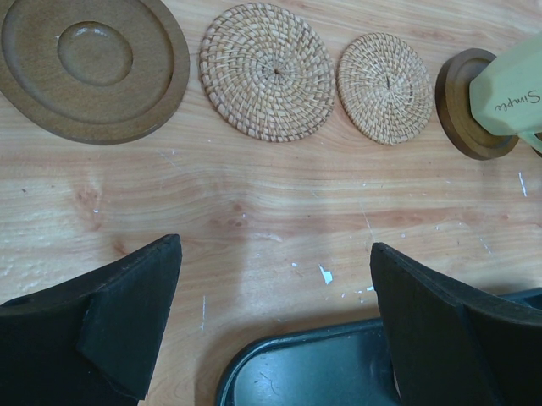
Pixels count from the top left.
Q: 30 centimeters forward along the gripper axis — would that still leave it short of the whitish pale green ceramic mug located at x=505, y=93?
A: no
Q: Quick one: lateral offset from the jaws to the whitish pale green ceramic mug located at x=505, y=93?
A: 18.6 centimeters to the right
